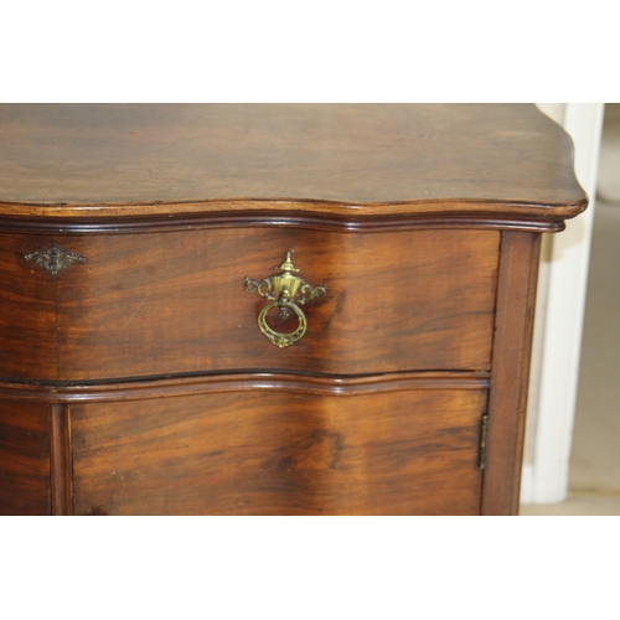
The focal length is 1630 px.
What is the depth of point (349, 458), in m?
1.666
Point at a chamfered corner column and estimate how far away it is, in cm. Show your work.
Position in the image: (511, 371)
Edge pixels: (499, 512), (521, 232)
Apparent size = √((521 − 499)² + (512 − 232)²) = 281 px
Actual size ≈ 28.6 cm
Distance = focal length × actual size ÷ apparent size = 1630 × 28.6 ÷ 281 = 165.9 cm
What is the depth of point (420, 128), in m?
1.814
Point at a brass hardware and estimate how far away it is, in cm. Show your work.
Position in the image: (284, 300)
Edge pixels: (282, 347), (287, 252)
Apparent size = √((287 − 282)² + (347 − 252)²) = 95 px
Actual size ≈ 9.4 cm
Distance = focal length × actual size ÷ apparent size = 1630 × 9.4 ÷ 95 = 161.3 cm
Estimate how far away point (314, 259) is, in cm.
159.7
